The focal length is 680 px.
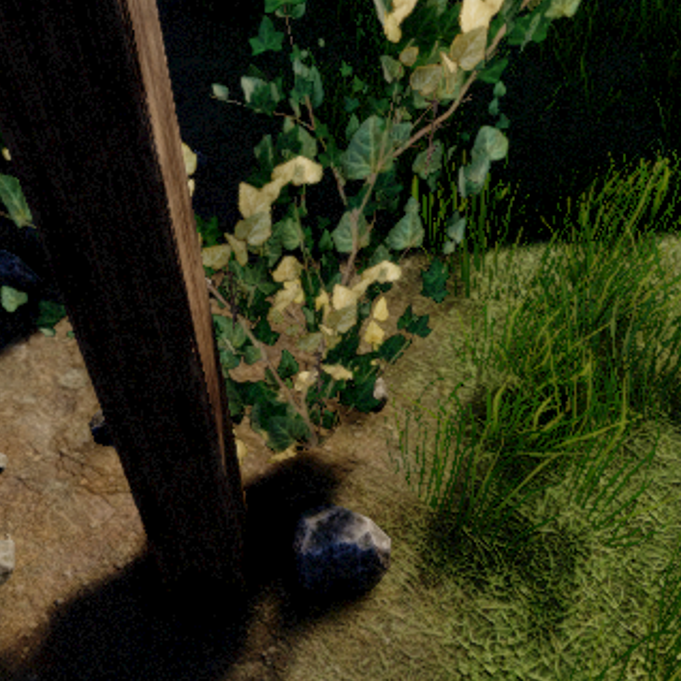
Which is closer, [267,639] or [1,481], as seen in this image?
[267,639]

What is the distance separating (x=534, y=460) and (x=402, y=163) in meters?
2.34

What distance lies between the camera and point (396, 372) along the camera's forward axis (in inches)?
118

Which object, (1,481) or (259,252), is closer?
(259,252)

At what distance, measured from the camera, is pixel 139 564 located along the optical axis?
7.46 feet

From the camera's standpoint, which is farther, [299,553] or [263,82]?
[299,553]

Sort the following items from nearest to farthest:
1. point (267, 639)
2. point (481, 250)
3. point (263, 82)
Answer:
point (263, 82)
point (267, 639)
point (481, 250)

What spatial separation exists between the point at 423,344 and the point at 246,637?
5.00ft

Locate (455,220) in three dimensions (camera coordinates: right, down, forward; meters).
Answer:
(0.38, -0.39, 2.27)

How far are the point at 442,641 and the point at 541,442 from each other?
82 centimetres

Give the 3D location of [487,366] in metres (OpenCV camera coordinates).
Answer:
(0.64, 0.11, 3.02)

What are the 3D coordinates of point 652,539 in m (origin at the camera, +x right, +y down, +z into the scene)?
(1.06, 0.68, 2.36)

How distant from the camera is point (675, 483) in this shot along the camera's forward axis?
2.54 metres

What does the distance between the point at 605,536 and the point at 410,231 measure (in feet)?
4.06

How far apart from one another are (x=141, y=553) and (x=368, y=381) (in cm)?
100

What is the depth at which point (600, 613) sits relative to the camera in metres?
2.15

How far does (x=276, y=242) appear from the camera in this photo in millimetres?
2118

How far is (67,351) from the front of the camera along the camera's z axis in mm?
3089

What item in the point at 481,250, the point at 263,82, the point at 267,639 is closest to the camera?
the point at 263,82

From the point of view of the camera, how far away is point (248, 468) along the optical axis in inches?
102

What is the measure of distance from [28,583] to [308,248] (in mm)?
1430

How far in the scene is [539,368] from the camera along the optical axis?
290cm

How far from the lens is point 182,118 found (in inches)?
201
